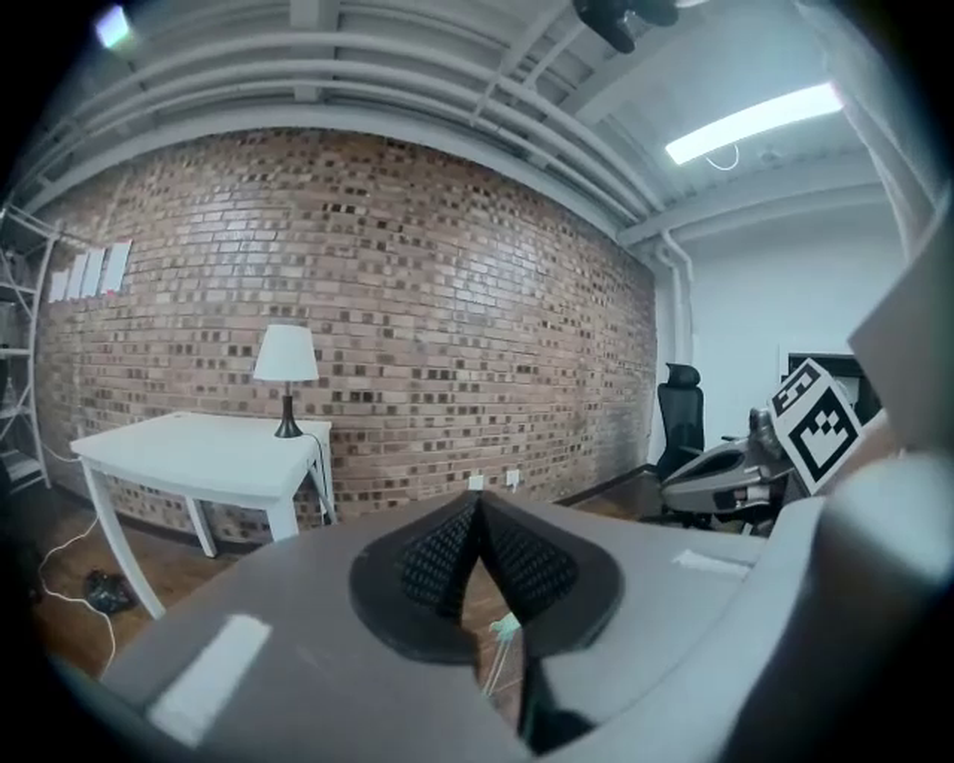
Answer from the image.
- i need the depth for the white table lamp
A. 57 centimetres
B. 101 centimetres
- A.
